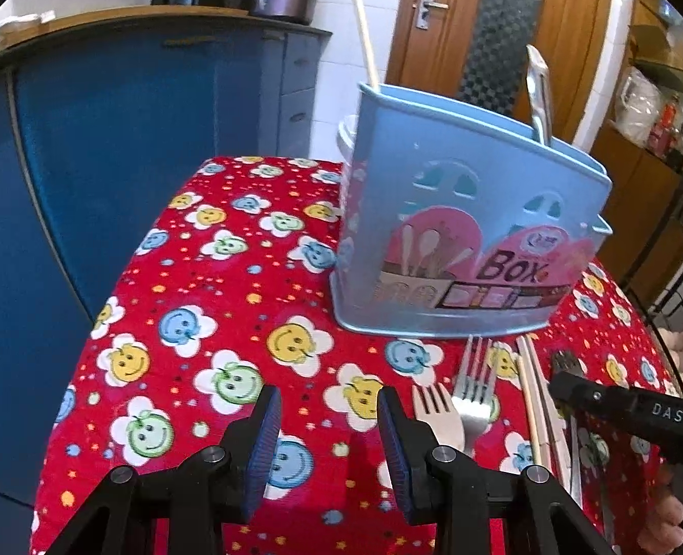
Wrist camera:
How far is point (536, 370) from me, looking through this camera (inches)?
7.6 in
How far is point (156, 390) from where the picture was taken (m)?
0.150 m
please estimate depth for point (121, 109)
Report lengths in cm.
37.1 cm
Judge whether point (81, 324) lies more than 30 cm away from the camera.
yep
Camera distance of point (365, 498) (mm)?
125 mm
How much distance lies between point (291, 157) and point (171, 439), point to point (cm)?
126.4 cm
